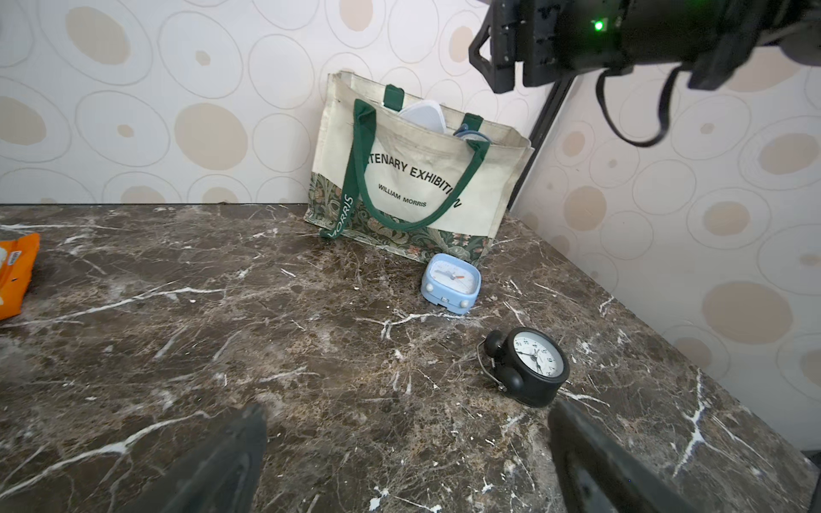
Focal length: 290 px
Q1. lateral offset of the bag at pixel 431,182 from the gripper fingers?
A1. 0.036 meters right

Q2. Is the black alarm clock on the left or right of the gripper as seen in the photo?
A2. right

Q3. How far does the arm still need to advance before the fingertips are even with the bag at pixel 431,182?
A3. 0.352 meters

